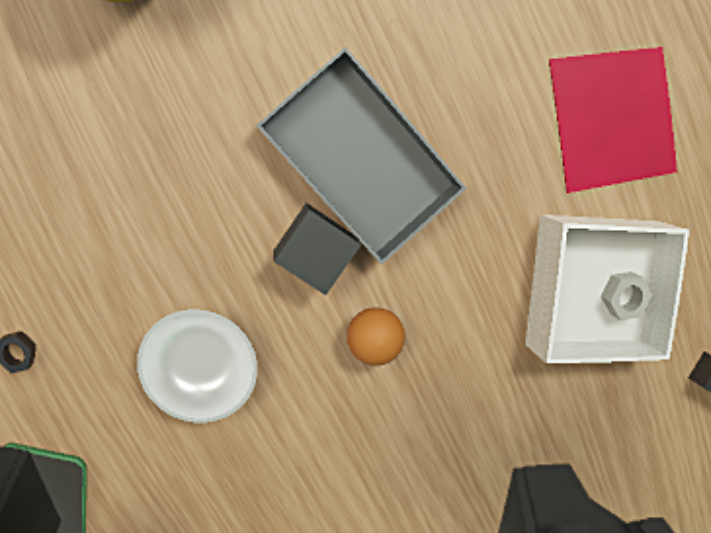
Checking the block located at <315, 248> against the point at <401, 430>, the one with less depth is the block located at <315, 248>.
Seen from the camera, the tray located at <362, 155> lies at a depth of 451 mm.
In this image, the depth of the ball located at <376, 336> is roughly 442 mm.
